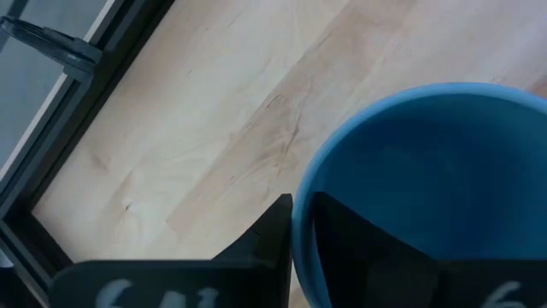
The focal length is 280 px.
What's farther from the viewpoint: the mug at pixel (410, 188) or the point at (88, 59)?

point at (88, 59)

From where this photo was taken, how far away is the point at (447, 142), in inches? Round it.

5

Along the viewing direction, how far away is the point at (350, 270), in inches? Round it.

3

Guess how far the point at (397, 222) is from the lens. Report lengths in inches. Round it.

6

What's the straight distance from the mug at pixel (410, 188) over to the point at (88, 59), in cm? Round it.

22

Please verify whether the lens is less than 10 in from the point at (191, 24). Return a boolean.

True

